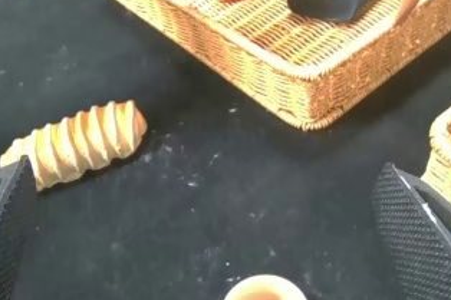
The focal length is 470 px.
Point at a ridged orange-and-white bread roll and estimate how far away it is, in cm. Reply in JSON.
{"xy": [75, 145], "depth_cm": 43.9}
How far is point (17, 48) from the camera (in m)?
0.623
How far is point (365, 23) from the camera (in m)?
0.460
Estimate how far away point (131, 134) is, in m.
0.440
